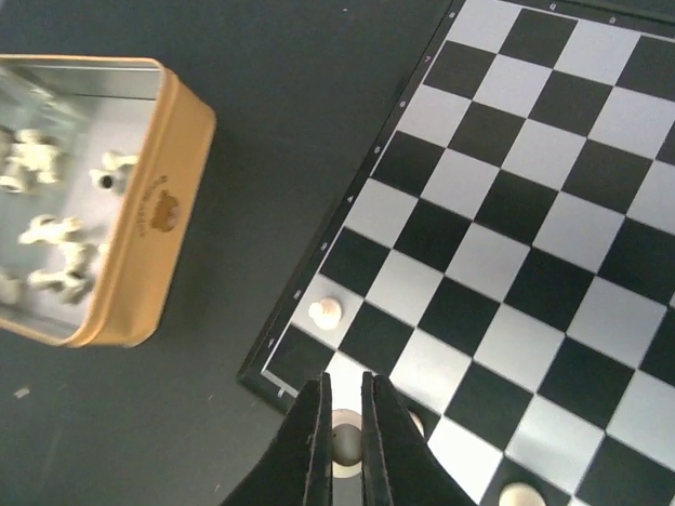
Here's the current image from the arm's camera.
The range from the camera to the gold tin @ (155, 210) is 264 millimetres.
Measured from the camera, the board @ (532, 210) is 216 millimetres away.
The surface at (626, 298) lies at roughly 196 millimetres from the camera.
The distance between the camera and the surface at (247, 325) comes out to 265 millimetres.
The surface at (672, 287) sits 191 millimetres from the camera.
